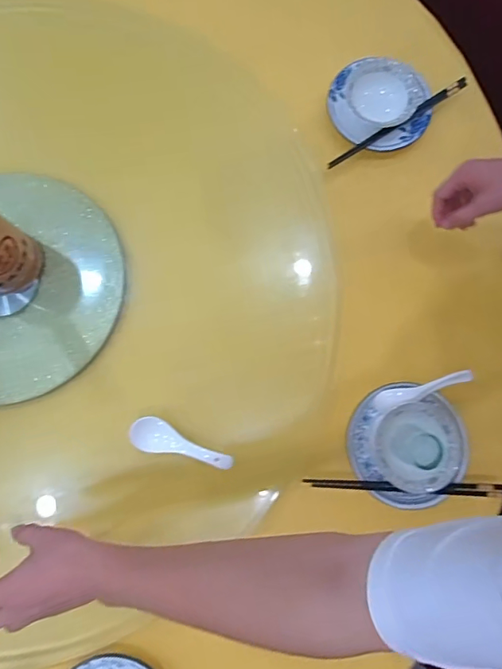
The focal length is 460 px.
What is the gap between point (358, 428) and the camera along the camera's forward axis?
26.11 inches

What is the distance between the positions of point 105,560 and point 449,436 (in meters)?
0.448

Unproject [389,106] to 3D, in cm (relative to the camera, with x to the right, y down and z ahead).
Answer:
(21.8, -35.9, 68.7)

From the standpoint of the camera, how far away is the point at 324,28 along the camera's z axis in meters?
0.763

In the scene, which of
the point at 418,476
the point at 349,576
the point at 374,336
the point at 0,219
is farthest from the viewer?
the point at 374,336

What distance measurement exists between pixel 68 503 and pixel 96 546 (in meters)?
0.222

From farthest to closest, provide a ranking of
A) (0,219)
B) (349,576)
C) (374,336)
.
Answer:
(374,336)
(0,219)
(349,576)

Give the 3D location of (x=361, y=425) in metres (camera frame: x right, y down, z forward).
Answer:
(0.156, 0.124, 0.663)

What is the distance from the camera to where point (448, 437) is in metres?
0.636

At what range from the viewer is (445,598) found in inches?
10.45

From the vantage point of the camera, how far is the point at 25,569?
47.0 centimetres

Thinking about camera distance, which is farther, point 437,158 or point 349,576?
point 437,158

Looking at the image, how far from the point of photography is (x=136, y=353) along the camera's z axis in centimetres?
68.2

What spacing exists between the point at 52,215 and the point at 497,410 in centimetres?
71.9

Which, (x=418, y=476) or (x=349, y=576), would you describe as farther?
(x=418, y=476)

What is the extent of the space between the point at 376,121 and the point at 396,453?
0.497m

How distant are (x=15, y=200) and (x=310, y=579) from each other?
637 millimetres

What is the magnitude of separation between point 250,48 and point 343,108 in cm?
21.6

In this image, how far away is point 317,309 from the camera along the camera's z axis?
0.718 m

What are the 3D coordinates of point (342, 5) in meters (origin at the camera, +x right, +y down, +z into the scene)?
(0.160, -0.573, 0.743)

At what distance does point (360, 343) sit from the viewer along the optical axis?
2.330 ft

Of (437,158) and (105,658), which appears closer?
(105,658)

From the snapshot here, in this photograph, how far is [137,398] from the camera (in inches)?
26.57
